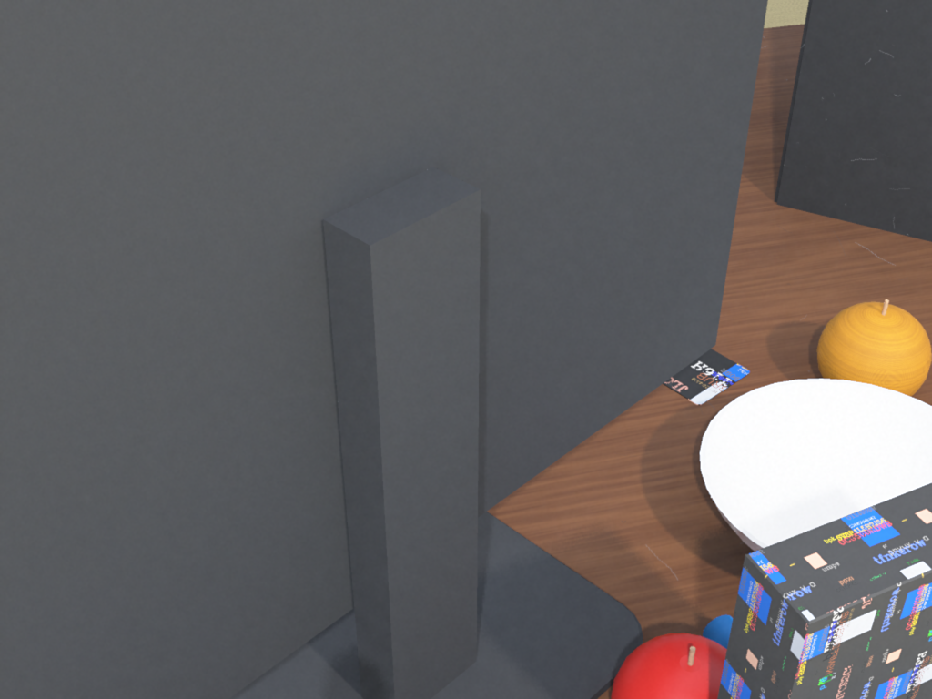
Question: The spot at [349, 607] closer than 40 cm to the lens?
A: Yes B: No
Answer: B

Question: Work out how far the spot at [333, 336] is from the camera's viewpoint.
A: 47 cm B: 30 cm
Answer: A

Question: please estimate depth for the bowl near [813, 455]
A: 45 cm B: 74 cm C: 27 cm
Answer: B

Question: Nearer to camera: the spot at [177, 517], or the spot at [12, 424]?
A: the spot at [177, 517] B: the spot at [12, 424]
Answer: B

Question: How far are the bowl near [813, 455] and the spot at [177, 517] from each other?
A: 21 cm B: 43 cm
Answer: B

